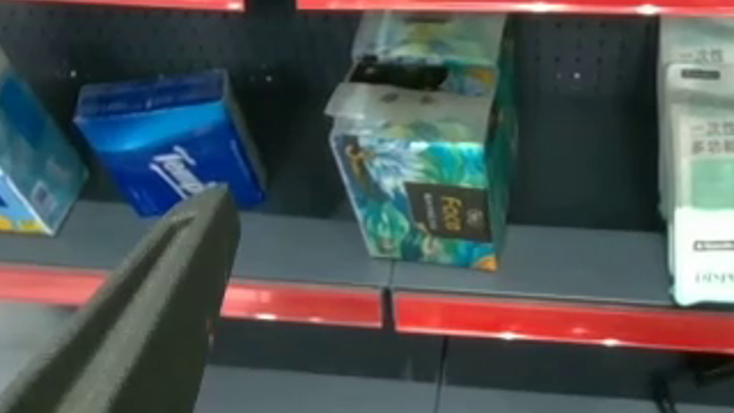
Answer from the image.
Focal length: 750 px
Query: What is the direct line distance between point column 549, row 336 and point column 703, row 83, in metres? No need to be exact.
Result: 0.30 m
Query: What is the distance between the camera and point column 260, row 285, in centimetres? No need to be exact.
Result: 80 cm
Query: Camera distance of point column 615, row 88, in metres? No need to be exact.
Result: 0.86 m
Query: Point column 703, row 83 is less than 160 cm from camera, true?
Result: yes
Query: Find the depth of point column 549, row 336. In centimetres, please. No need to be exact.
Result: 74 cm
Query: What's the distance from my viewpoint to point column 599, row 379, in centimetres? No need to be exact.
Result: 105 cm
